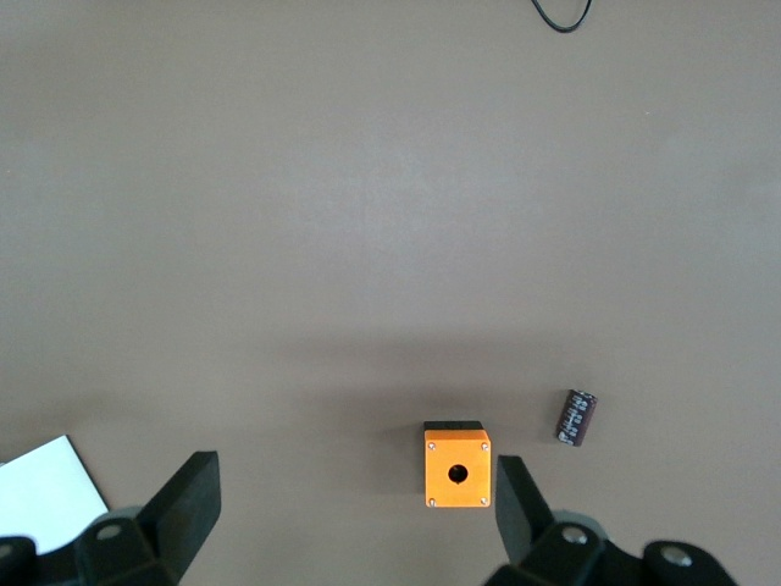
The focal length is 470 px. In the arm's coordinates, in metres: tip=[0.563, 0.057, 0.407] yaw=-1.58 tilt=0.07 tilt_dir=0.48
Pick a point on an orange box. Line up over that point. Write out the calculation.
Orange box: at (457, 446)
Where the gripper would land: (393, 326)
Offset right in the picture ≈ 0.072 m
Offset up in the picture ≈ -0.132 m
Picture right, in the arm's axes = (cos(yaw), sin(yaw)) = (cos(-1.58), sin(-1.58)) = (-0.009, -1.000)
Picture up, in the arm's axes = (-sin(yaw), cos(yaw)) = (1.000, -0.009)
Move = offset right × picture right + offset up × picture up = 0.072 × (-0.009, -1.000) + (-0.132) × (1.000, -0.009) = (-0.133, -0.071) m
Goal = tip + move = (0.563, 0.057) + (-0.133, -0.071) = (0.430, -0.014) m
Distance to move = √((-0.133)² + (-0.071)²) = 0.151 m
Lined up to begin with (within 0.02 m)? 0.151 ≥ 0.02, so no
